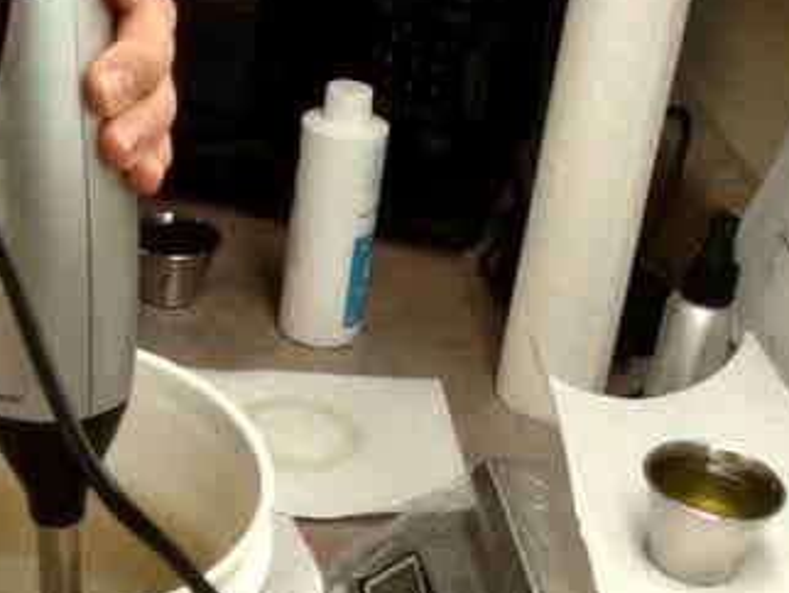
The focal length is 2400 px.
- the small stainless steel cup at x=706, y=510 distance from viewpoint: 1.0 m
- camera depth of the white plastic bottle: 1.3 m
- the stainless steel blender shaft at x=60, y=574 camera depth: 1.0 m
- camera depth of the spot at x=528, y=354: 1.3 m
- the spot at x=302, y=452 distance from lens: 1.3 m
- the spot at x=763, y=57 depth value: 1.4 m
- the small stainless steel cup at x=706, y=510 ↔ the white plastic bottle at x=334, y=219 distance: 0.4 m
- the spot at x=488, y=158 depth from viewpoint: 1.4 m
